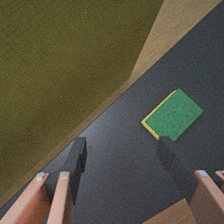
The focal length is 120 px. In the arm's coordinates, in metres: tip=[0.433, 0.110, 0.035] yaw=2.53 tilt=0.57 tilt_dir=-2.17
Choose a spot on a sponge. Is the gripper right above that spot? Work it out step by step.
Sponge: pixel (172, 115)
Spot straight below the gripper: (113, 140)
Error right in the picture ≈ 0.108 m
Error up in the picture ≈ 0.043 m
Picture right, in the arm's axes = (cos(yaw), sin(yaw)) = (cos(2.53), sin(2.53)) = (-0.819, 0.574)
Picture up, in the arm's axes = (-sin(yaw), cos(yaw)) = (-0.574, -0.819)
Move = error right · picture right + error up · picture up = 0.108 · (-0.819, 0.574) + 0.043 · (-0.574, -0.819) = (-0.113, 0.027) m
Target = tip + move = (0.433, 0.110) + (-0.113, 0.027) = (0.320, 0.137) m
Distance to move = √((-0.113)² + 0.027²) = 0.116 m
Lined up (within 0.02 m)? 0.116 ≥ 0.02, so no
